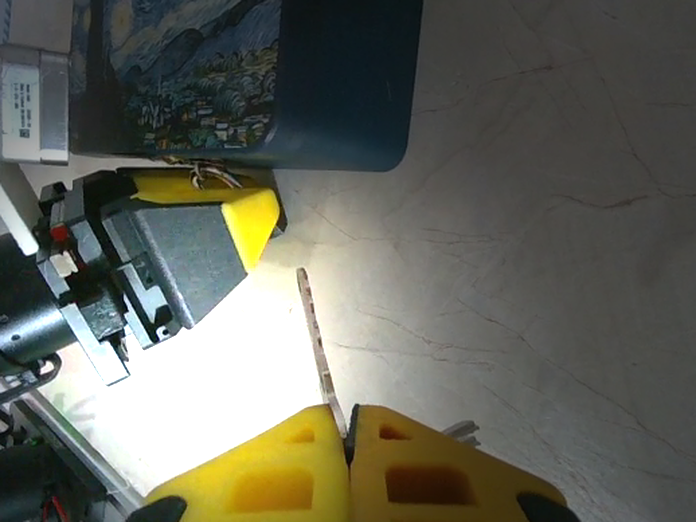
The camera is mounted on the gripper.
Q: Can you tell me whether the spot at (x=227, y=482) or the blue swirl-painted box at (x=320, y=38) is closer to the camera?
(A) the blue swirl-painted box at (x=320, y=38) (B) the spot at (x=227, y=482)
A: B
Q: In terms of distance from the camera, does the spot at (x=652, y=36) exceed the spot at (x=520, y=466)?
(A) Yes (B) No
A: B
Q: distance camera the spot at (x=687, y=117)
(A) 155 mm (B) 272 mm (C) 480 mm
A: A
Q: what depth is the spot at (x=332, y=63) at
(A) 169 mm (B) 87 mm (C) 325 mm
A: A
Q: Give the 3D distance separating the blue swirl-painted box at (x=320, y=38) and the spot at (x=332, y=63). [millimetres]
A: 9 mm
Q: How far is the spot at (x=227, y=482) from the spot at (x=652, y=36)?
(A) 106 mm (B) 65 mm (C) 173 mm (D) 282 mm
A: C
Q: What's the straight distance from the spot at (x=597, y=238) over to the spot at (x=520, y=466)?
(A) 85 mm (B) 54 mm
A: A
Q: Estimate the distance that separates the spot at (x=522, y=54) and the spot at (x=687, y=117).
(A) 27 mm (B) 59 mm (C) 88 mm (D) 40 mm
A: B
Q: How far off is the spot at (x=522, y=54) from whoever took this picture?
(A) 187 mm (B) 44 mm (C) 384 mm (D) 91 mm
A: A
